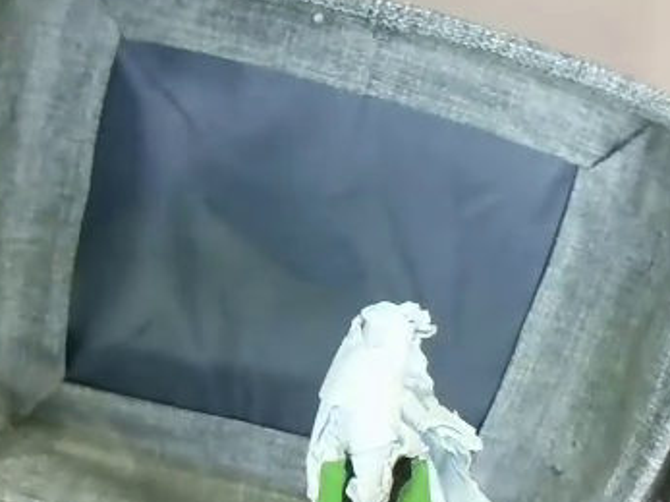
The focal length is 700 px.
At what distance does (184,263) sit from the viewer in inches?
11.92

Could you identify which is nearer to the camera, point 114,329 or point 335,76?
point 335,76

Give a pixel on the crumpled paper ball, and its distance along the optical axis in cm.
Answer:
(389, 416), 13.7 cm

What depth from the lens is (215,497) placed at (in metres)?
0.305

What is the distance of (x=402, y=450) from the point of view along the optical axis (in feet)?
0.448

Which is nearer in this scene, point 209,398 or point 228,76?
point 228,76

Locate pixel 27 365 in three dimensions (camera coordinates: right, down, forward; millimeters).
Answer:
(-145, 52, 306)

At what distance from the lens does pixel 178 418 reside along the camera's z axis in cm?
32.2

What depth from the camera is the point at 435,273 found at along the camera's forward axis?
0.306 meters

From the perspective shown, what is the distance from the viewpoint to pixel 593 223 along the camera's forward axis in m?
0.296

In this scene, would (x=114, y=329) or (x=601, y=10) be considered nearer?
(x=601, y=10)

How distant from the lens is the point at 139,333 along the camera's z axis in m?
0.311

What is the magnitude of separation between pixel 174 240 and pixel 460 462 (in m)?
0.188

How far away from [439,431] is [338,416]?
0.89 inches

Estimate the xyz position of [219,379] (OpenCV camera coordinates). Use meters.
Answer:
(-0.054, 0.059, 0.318)

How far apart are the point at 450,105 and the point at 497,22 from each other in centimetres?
4.2

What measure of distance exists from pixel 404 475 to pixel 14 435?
0.239 metres

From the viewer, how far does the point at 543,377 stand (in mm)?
316
